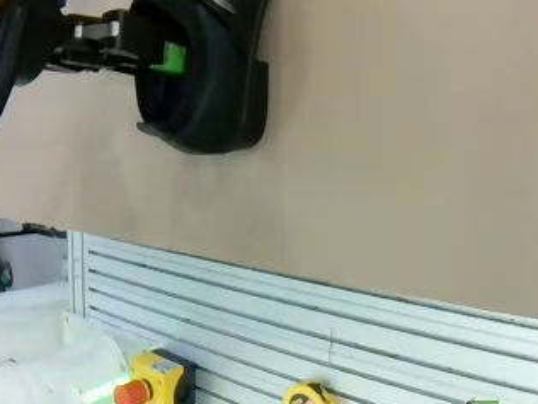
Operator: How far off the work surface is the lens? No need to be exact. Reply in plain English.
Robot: It's 39cm up.
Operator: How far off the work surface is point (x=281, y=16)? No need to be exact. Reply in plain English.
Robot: Its height is 0cm.
